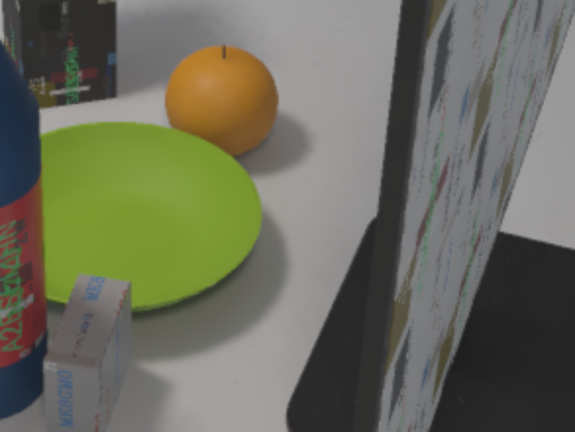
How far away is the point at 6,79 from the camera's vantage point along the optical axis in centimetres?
83.3

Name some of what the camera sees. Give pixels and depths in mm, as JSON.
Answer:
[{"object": "monitor", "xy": [468, 158], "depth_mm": 729}, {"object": "box", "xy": [87, 362], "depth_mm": 899}]

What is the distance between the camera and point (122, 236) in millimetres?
1070

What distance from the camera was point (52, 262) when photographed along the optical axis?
41.24 inches

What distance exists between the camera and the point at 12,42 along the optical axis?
3.852 feet

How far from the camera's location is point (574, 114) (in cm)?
120.9

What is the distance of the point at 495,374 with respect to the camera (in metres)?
0.99

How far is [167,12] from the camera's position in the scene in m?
1.28

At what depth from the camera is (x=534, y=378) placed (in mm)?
985
